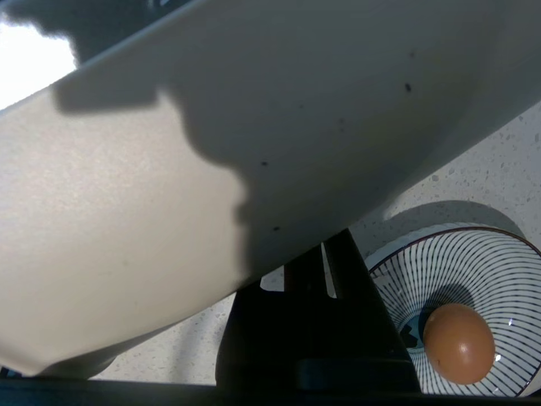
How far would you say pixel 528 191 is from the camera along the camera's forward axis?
26.1cm

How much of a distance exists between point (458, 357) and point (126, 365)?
0.696 feet

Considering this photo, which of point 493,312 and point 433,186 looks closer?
point 433,186

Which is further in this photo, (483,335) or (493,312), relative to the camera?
(493,312)

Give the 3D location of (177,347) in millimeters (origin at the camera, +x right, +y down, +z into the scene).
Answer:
(-61, 95, 239)

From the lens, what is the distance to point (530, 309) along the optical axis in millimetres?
268

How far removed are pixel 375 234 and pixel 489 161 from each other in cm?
8.9

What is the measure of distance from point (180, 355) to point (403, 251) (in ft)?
0.519

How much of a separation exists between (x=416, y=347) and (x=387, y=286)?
0.202 feet

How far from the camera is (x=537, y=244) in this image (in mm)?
281

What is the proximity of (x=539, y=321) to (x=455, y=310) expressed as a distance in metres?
0.083

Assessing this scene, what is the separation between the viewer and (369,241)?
0.799 ft

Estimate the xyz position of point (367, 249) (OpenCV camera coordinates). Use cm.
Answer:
(6.4, 3.1, 24.6)

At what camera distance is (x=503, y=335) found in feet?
0.913

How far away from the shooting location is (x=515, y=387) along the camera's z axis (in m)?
0.280

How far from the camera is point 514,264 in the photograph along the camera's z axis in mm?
248

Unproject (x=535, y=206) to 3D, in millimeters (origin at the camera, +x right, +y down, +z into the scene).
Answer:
(191, 3, 267)

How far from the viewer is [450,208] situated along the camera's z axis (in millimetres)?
252

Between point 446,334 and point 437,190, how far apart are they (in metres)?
0.092

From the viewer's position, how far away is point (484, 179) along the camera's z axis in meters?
0.248
